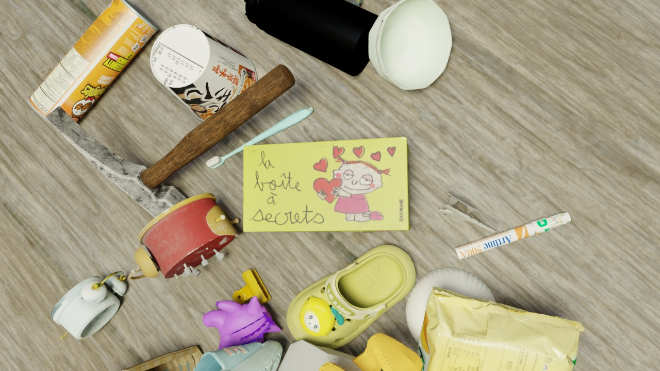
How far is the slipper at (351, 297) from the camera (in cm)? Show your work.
Edges: (294, 338), (412, 259)
Real span parallel to the image plane ≈ 18.4 cm
Span in the image = √((412 − 294)² + (338 − 259)²) = 142 px
Focal length ≈ 470 px
Depth = focal length × real span ÷ span in the image = 470 × 18.4 ÷ 142 = 60.9 cm
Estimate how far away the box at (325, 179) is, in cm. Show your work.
Edges: (242, 185), (408, 183)
Real span parallel to the image plane ≈ 22.4 cm
Span in the image = √((408 − 242)² + (185 − 183)²) = 166 px
Depth = focal length × real span ÷ span in the image = 470 × 22.4 ÷ 166 = 63.4 cm
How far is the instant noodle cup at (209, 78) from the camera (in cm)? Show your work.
Edges: (162, 32), (234, 98)
Real span parallel to the image plane ≈ 13.9 cm
Span in the image = √((234 − 162)² + (98 − 32)²) = 98 px
Depth = focal length × real span ÷ span in the image = 470 × 13.9 ÷ 98 = 66.7 cm
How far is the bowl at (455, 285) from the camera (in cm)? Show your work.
Edges: (409, 331), (489, 288)
Real span parallel to the image plane ≈ 11.3 cm
Span in the image = √((489 − 409)² + (331 − 288)²) = 91 px
Depth = focal length × real span ÷ span in the image = 470 × 11.3 ÷ 91 = 58.4 cm
